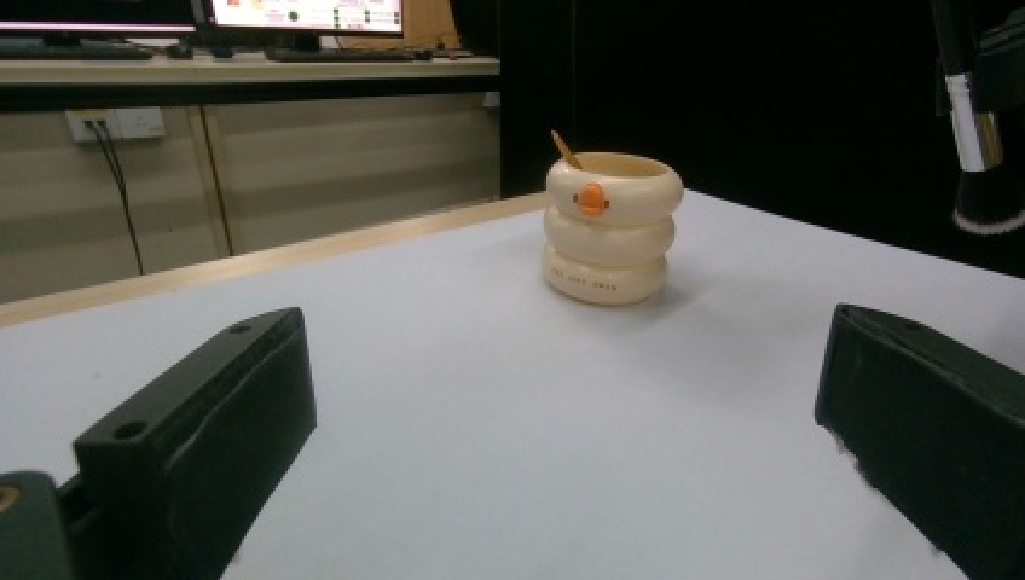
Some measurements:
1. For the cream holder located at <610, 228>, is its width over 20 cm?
nope
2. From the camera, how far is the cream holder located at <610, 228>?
37.0 cm
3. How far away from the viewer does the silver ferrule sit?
21.3 cm
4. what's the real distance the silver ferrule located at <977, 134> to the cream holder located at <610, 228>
20.0 cm
